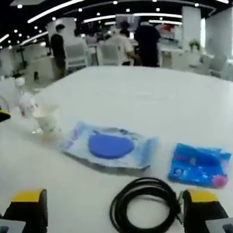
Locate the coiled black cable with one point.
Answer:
(146, 207)

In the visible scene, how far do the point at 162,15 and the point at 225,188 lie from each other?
20.124 feet

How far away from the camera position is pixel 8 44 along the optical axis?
3.877 m

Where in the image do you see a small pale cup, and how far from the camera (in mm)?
(49, 120), 330 mm

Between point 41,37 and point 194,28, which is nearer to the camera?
point 194,28

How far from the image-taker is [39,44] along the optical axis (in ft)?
14.527

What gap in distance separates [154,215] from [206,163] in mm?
151

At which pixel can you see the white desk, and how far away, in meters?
[178,99], 0.536 meters

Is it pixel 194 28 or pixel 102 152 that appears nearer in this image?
pixel 102 152

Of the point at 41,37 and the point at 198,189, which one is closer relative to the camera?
the point at 198,189

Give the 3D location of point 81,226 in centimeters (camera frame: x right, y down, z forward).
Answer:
(-5.5, 17.2, 16.8)

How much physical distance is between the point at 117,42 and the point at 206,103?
7.649 feet

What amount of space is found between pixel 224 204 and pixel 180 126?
0.830 ft

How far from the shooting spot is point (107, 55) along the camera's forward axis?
2.751 meters

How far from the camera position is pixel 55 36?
2869 millimetres

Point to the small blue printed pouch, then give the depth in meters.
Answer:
[199, 166], 0.239 meters

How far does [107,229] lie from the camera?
0.165 metres

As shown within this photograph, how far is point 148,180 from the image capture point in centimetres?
23.6

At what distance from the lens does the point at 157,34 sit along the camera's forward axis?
7.399 ft

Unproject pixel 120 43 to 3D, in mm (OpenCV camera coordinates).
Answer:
(85, -1370, 2397)

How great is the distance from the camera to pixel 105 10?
4.547 meters
